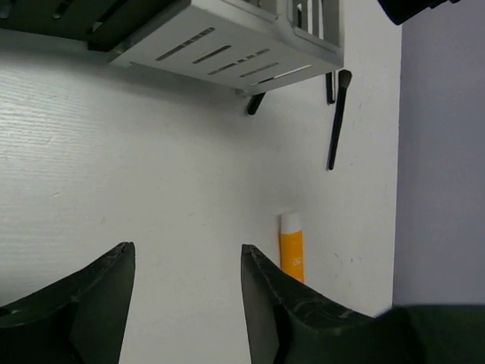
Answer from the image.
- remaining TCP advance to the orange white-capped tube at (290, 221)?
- 0.219 m
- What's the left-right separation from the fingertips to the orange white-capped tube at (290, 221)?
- 0.133 m to the right
